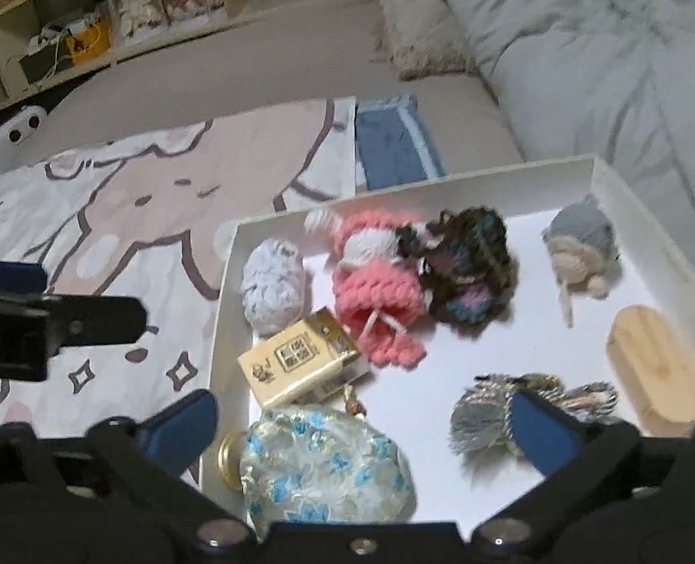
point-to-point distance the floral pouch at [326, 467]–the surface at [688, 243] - 11in
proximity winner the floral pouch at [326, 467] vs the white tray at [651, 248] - the floral pouch
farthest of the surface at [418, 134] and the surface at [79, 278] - the surface at [418, 134]
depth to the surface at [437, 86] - 26in
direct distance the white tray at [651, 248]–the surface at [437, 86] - 18in
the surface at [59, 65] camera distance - 43in
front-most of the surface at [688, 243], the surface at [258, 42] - the surface at [688, 243]
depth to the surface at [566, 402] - 9in
